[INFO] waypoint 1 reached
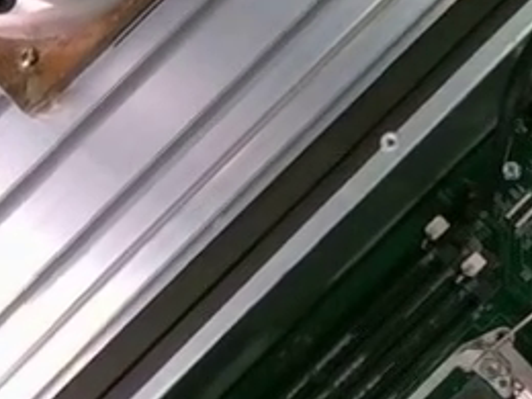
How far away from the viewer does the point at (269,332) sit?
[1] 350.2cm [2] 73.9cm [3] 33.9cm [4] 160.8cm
[3] 33.9cm
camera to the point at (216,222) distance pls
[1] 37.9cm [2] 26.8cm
[1] 37.9cm
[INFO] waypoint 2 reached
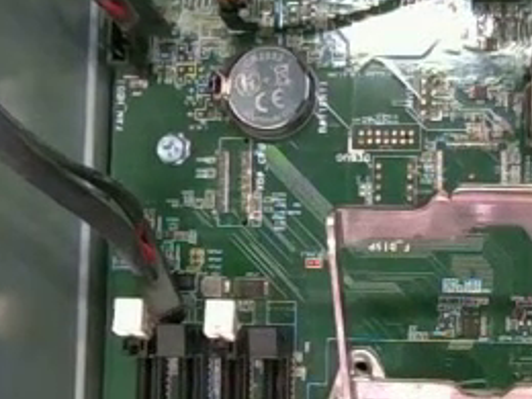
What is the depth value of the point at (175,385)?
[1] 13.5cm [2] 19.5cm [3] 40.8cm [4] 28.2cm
[2] 19.5cm
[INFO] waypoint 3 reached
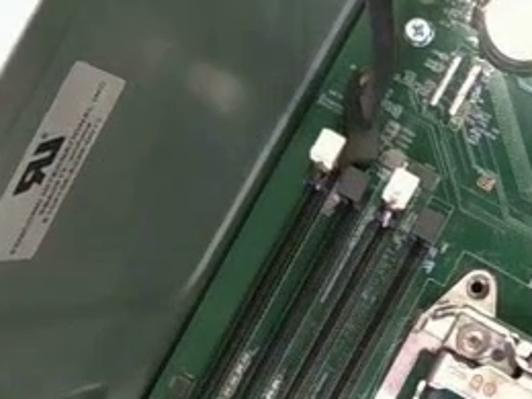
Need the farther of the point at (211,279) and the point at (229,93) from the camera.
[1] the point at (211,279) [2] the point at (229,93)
[1] the point at (211,279)
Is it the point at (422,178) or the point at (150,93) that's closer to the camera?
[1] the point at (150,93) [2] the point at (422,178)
[1] the point at (150,93)
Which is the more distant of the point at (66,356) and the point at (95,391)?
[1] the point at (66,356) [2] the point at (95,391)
[2] the point at (95,391)
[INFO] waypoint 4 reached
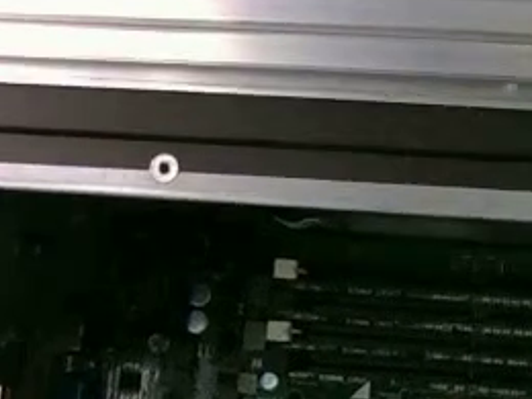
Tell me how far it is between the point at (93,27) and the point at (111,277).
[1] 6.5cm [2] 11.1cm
[2] 11.1cm
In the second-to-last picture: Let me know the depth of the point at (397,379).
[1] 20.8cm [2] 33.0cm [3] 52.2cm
[1] 20.8cm
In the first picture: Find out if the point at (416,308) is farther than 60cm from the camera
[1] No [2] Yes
[1] No
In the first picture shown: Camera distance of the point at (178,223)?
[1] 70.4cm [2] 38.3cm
[2] 38.3cm
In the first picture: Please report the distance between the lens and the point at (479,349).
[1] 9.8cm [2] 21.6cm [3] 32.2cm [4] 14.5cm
[3] 32.2cm
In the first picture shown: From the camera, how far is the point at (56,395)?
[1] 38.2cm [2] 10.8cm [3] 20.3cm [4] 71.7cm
[3] 20.3cm
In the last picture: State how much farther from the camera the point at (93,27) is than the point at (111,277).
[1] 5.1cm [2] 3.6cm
[1] 5.1cm
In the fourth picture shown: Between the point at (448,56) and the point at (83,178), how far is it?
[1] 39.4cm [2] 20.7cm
[2] 20.7cm
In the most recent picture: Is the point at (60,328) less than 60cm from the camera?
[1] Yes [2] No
[1] Yes
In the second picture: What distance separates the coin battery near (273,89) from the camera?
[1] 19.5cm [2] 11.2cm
[1] 19.5cm
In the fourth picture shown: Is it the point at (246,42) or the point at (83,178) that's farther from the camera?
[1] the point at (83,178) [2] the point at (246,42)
[2] the point at (246,42)
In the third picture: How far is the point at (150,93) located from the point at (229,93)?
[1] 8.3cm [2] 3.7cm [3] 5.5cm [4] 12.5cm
[2] 3.7cm
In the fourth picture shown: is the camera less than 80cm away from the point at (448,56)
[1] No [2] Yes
[2] Yes
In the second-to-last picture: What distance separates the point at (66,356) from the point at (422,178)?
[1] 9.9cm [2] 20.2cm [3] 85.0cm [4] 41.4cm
[1] 9.9cm
